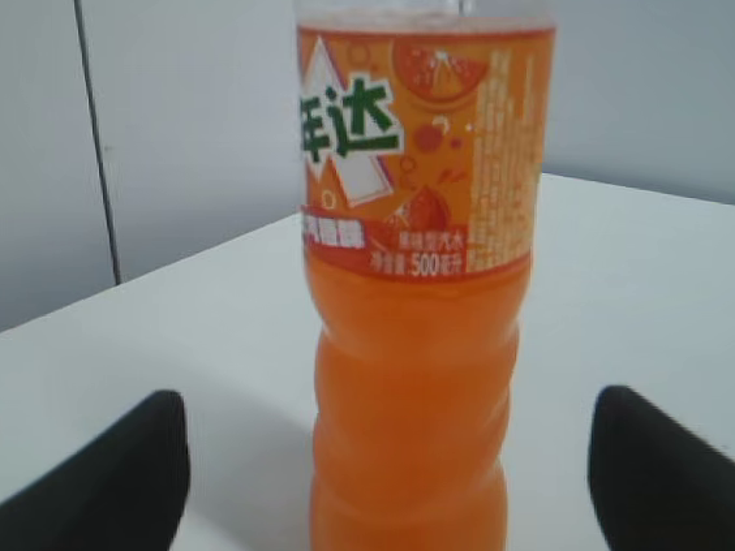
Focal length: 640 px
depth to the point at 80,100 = 16.9 inches
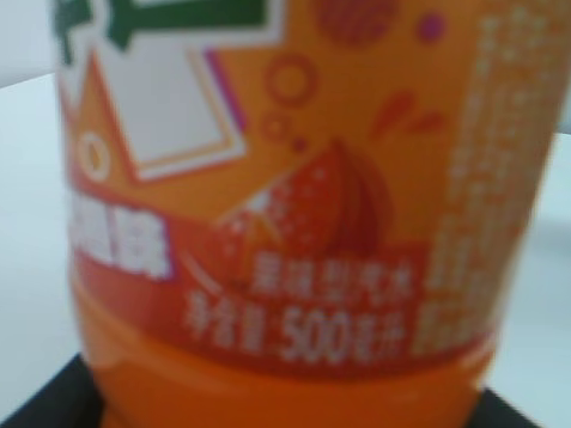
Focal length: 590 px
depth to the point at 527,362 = 11.0 inches
